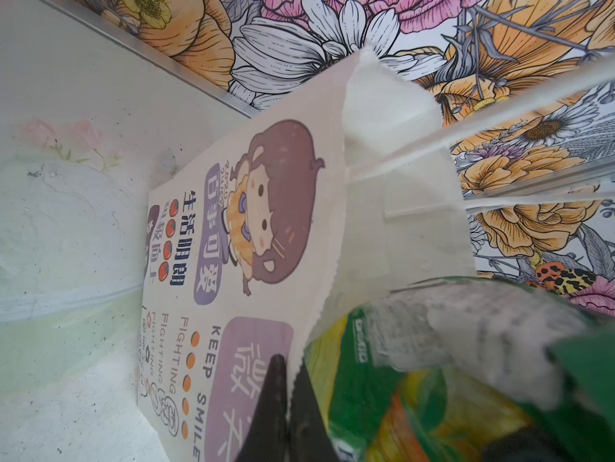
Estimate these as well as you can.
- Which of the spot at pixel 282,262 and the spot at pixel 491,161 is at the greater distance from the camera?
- The spot at pixel 491,161.
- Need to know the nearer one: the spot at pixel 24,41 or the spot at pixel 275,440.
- The spot at pixel 275,440.
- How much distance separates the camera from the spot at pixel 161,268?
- 0.218 meters.
